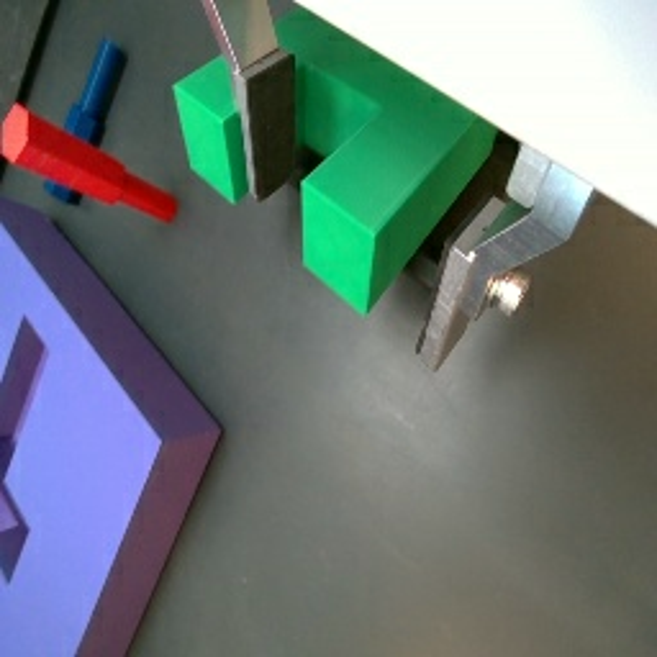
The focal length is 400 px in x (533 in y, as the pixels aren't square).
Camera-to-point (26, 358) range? 27.2 centimeters from the camera.
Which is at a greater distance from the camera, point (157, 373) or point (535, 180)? Probably point (157, 373).
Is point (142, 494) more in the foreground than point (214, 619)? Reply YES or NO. YES
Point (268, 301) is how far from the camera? Its depth is about 24.6 centimeters.
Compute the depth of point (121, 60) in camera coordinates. Roughly 30.9 centimeters from the viewpoint.
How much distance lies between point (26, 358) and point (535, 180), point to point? Around 31.1 centimeters, point to point.
